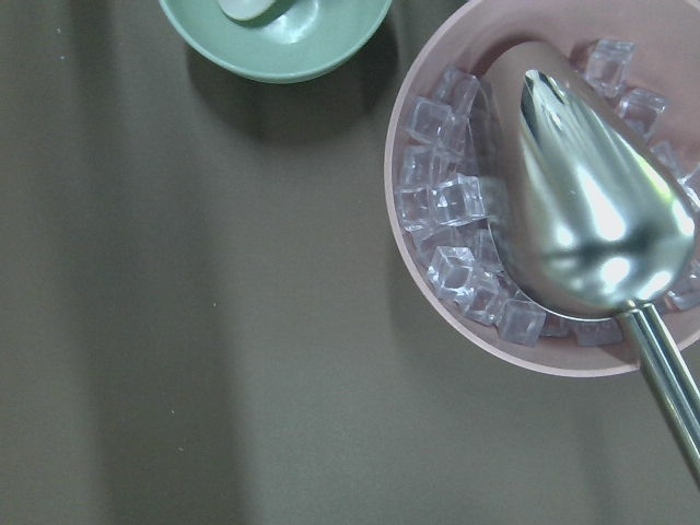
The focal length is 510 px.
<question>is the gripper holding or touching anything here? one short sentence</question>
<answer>No gripper fingers are visible, so no grasp or contact can be seen.</answer>
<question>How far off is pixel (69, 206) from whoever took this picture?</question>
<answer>12.7 inches.</answer>
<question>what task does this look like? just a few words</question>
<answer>Possibly scooping clear cubes</answer>
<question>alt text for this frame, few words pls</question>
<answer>Metal scoop over clear cubes in a pink bowl</answer>
